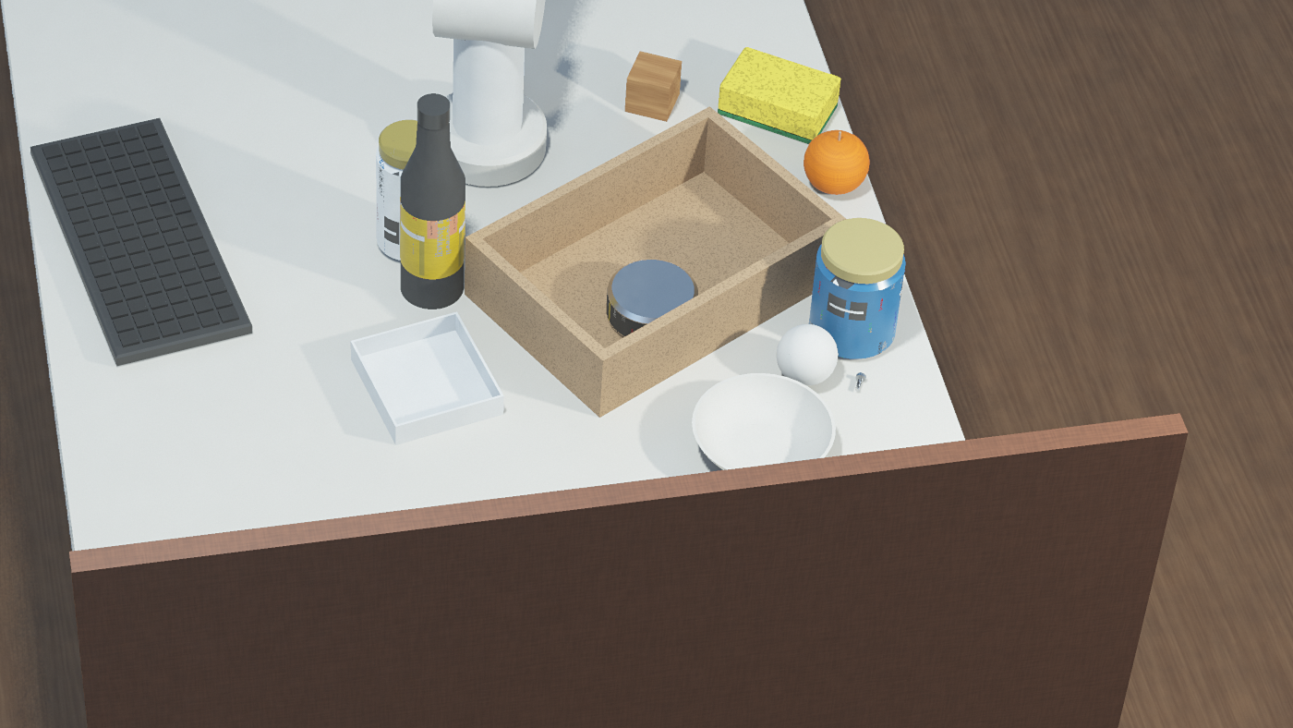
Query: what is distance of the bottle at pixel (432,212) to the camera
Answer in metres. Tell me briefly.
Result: The bottle at pixel (432,212) has a depth from the camera of 3.21 m.
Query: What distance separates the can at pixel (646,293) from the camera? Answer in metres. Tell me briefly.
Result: The can at pixel (646,293) is at a depth of 3.27 m.
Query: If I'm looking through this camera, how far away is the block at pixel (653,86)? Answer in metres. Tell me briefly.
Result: The depth of the block at pixel (653,86) is 3.47 m.
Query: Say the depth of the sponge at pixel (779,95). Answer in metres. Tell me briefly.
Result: From where the picture was taken, the sponge at pixel (779,95) is about 3.47 m away.
